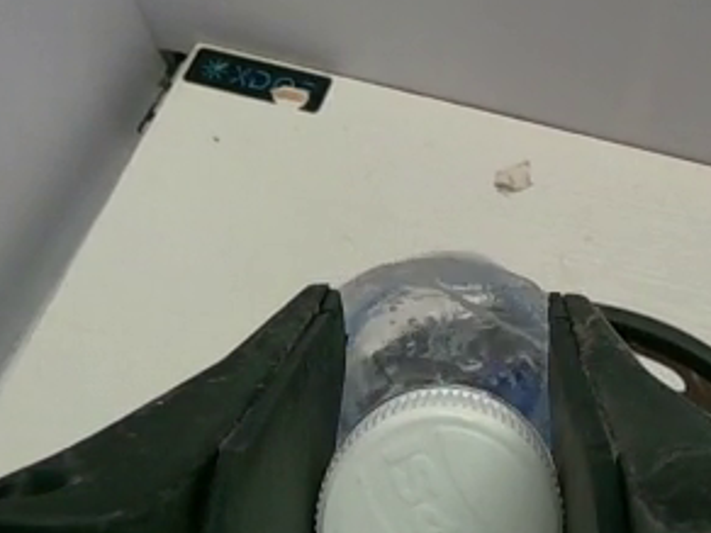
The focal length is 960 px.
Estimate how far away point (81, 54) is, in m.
0.66
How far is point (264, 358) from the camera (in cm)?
11.1
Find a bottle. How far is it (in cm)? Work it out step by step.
Position in the image: (439, 505)
Edges: (324, 478), (551, 468)
Size in the image = √((551 − 324)² + (478 − 468)²) = 227 px
True size ≈ 2.7 cm
Distance from the camera = focal length × true size ÷ size in the image = 960 × 2.7 ÷ 227 = 11.4 cm
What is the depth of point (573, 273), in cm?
63.6
